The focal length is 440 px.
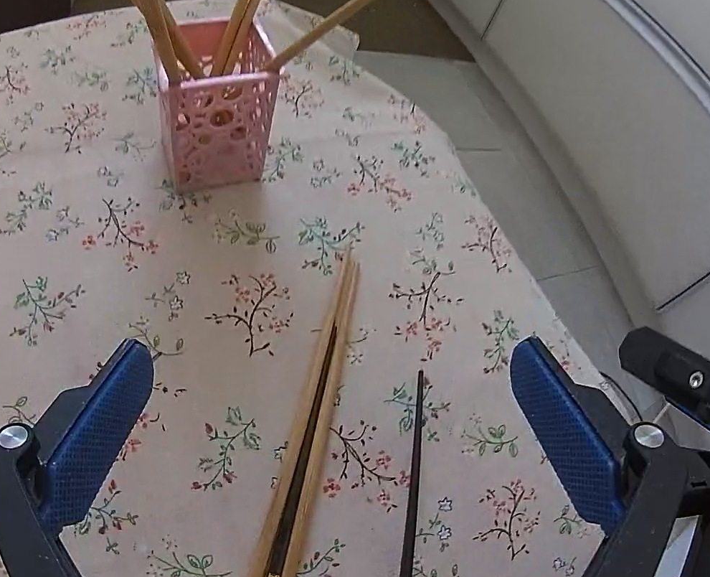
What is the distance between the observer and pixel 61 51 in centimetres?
31.1

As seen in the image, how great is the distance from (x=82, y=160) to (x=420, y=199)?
274 mm

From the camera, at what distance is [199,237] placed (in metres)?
0.285

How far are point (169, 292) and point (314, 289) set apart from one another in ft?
0.310

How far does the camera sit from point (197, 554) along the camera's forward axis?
0.198 meters

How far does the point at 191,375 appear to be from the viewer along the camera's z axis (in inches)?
9.57

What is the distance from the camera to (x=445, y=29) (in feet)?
3.441

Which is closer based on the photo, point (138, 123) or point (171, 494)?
point (171, 494)

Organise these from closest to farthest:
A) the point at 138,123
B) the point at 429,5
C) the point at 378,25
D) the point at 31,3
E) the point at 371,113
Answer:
the point at 138,123, the point at 371,113, the point at 31,3, the point at 378,25, the point at 429,5

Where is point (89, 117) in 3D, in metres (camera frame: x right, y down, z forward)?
(-0.220, -0.134, 0.298)

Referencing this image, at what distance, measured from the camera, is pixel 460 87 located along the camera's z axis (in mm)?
928

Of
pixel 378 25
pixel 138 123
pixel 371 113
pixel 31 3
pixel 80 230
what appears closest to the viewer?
pixel 80 230

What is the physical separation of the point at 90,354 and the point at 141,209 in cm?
11.0

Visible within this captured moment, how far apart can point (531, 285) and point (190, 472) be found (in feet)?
0.951

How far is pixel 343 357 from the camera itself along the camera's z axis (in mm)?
277

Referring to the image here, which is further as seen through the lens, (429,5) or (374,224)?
(429,5)

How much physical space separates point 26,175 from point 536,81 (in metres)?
0.905

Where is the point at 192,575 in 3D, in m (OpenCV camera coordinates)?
(-0.083, 0.160, 0.191)

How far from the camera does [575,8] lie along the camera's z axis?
2.118 ft

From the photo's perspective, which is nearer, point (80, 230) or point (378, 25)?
point (80, 230)

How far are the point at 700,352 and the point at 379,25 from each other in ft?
3.320

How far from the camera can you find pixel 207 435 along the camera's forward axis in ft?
0.757

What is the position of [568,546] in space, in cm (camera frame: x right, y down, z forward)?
(15.2, 19.1, 25.2)
